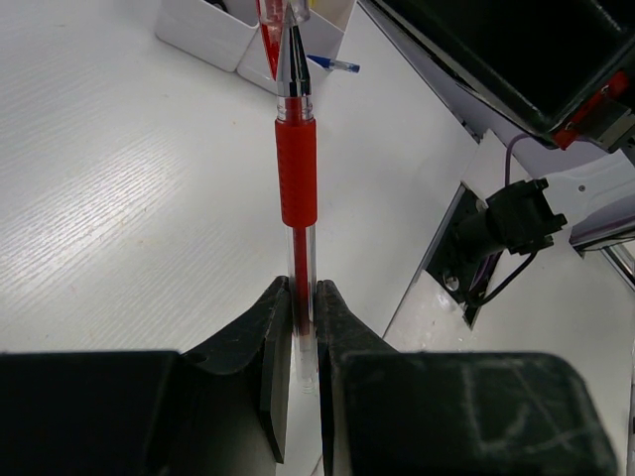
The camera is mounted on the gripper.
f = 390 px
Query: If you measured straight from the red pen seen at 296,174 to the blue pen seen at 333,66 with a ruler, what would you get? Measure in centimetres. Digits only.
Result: 38.1
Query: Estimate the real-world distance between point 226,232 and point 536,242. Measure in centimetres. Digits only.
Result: 35.9
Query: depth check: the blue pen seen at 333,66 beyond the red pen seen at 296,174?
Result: yes
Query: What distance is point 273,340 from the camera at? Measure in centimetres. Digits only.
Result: 8.5
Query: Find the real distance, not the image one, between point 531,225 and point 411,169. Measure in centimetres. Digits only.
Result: 18.9
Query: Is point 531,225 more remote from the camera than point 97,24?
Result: yes
